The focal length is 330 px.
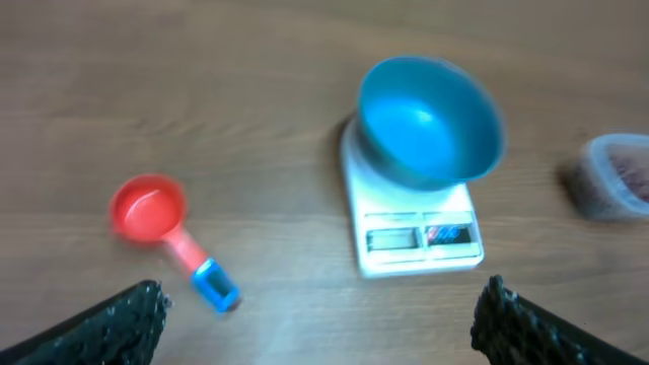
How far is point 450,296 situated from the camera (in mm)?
370

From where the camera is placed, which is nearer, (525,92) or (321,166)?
(321,166)

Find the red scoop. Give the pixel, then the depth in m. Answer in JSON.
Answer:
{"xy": [152, 211], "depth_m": 0.324}

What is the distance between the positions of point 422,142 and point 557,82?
420 mm

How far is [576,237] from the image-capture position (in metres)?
0.46

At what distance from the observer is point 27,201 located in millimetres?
311

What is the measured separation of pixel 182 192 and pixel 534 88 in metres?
0.63

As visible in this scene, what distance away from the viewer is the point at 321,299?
334 mm

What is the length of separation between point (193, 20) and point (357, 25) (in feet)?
0.87

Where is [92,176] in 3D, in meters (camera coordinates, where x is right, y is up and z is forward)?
(-0.240, 0.006, 0.336)

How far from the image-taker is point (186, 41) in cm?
45.5

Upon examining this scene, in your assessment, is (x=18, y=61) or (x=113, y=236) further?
(x=18, y=61)

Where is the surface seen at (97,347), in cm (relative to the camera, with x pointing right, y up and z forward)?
(-4.8, -3.5, 6.9)

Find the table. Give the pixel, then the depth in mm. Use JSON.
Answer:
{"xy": [254, 81], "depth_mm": 449}

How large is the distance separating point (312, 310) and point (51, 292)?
231mm

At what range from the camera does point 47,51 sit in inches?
15.51

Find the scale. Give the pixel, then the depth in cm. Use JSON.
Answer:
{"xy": [416, 238], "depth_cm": 37.3}

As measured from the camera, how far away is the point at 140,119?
0.38 metres

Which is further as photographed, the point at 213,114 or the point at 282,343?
the point at 213,114

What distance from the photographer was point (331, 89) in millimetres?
478
